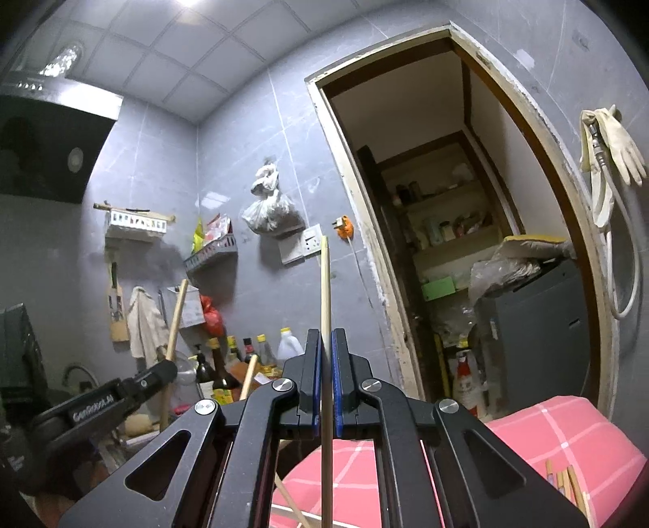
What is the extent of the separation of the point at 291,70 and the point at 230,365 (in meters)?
1.299

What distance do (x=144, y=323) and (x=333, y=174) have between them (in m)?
0.848

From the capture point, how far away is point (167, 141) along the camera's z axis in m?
1.026

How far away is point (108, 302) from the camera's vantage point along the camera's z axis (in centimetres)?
62.5

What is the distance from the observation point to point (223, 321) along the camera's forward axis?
3.315ft

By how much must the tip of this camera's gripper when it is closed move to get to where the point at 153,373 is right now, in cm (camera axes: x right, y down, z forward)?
(-13.1, 4.3, 1.9)

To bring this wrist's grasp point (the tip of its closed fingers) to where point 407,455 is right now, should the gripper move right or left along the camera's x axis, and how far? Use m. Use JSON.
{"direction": "right", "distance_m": 0.021}

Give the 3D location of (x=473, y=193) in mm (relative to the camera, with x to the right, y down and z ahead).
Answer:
(1222, -625, 1683)

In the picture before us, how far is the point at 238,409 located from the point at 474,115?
1.997 meters

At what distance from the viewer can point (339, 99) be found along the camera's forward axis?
1.262m

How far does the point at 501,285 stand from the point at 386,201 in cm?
90.3

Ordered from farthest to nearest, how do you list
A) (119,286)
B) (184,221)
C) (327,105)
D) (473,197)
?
(473,197) > (184,221) > (327,105) > (119,286)

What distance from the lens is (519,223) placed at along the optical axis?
4.355 feet

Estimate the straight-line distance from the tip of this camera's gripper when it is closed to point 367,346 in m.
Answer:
0.638

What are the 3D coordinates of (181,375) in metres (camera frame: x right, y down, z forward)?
(-0.538, 0.400, 0.784)

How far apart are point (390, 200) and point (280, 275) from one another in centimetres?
106.8

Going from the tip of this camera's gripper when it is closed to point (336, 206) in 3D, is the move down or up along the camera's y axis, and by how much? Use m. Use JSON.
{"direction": "up", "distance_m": 0.246}

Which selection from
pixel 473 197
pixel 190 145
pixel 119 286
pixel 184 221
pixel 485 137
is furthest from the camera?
pixel 473 197

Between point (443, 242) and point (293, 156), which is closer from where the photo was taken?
point (293, 156)

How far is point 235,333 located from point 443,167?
1963mm

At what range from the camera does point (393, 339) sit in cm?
69.2

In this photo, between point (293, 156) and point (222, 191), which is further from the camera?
point (222, 191)

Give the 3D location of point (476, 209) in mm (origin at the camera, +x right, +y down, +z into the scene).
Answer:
(1234, -493, 1672)

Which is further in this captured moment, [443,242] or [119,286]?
[443,242]

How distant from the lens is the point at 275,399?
0.073 meters

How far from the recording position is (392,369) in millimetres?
684

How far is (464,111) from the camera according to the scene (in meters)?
1.382
